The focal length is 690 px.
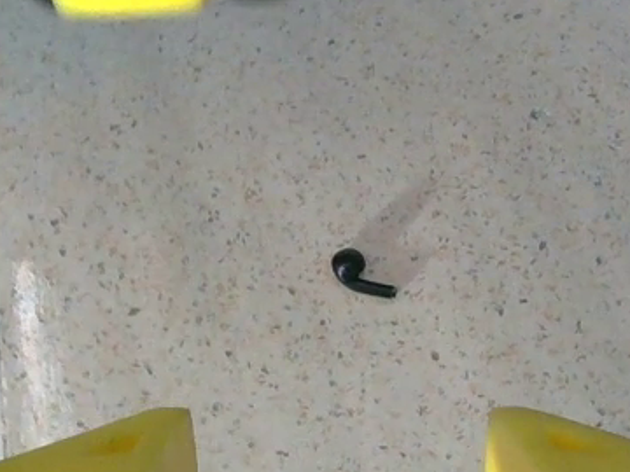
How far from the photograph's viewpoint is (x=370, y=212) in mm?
332

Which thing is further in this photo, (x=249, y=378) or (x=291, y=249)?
(x=291, y=249)

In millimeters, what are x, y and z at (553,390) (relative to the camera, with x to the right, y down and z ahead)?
(103, 67, 298)

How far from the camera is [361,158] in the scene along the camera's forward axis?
1.126ft

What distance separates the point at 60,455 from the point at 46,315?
0.259 meters

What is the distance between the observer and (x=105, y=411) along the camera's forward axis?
30.2 centimetres

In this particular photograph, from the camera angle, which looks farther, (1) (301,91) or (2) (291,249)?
(1) (301,91)

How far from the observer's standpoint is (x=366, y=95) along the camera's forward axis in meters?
0.357

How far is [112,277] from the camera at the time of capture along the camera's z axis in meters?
0.324

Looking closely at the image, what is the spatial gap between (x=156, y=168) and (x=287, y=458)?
15.4 cm

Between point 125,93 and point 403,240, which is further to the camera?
point 125,93

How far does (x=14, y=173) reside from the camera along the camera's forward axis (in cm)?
34.7

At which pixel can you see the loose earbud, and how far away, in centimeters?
(349, 266), 31.4 centimeters

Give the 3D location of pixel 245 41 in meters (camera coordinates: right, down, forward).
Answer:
(-0.038, -0.108, 0.373)

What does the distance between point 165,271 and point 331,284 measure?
0.078 meters

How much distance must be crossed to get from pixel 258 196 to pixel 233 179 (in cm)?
1.6

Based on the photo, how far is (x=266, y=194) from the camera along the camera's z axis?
0.338 meters

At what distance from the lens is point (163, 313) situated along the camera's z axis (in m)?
0.317
